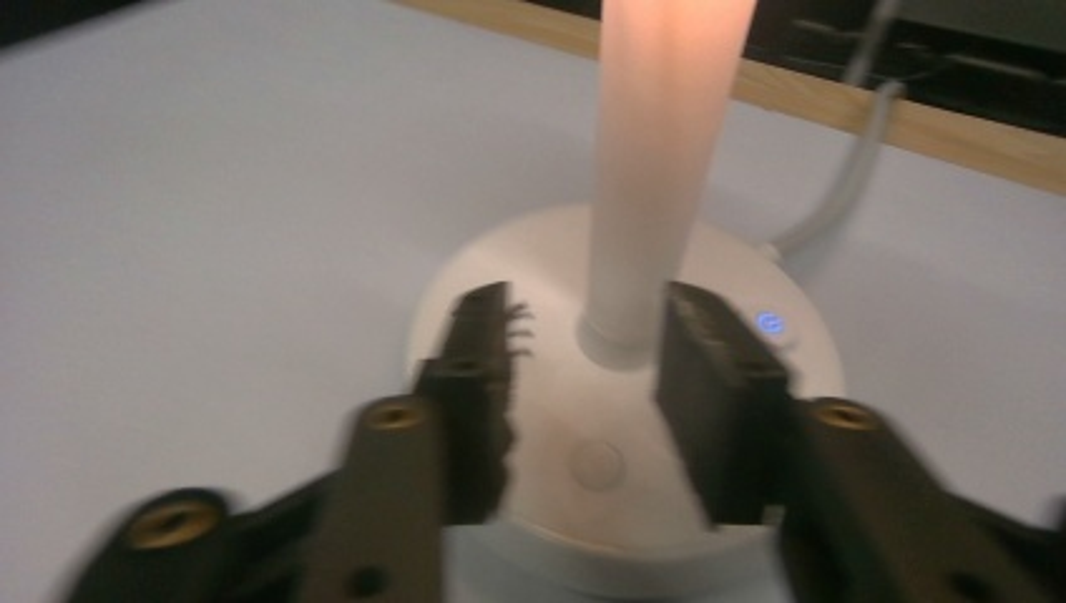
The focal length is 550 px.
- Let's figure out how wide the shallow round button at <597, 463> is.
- ~1.2 cm
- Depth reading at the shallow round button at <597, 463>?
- ~12.2 cm
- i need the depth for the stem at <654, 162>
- ~9.7 cm
